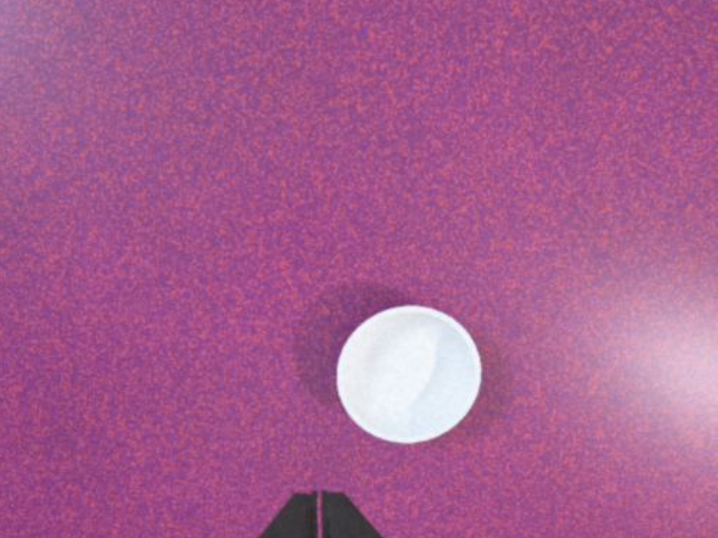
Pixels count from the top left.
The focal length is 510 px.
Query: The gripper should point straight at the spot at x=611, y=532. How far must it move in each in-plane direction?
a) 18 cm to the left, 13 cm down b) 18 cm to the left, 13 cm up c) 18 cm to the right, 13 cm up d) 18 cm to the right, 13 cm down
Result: d
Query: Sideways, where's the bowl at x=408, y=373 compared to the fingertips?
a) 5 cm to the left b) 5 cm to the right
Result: b
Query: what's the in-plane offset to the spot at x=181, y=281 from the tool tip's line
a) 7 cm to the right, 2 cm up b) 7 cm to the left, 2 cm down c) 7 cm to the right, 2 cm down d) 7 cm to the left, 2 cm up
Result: d
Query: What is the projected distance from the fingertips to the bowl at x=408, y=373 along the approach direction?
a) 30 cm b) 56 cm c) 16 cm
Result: c
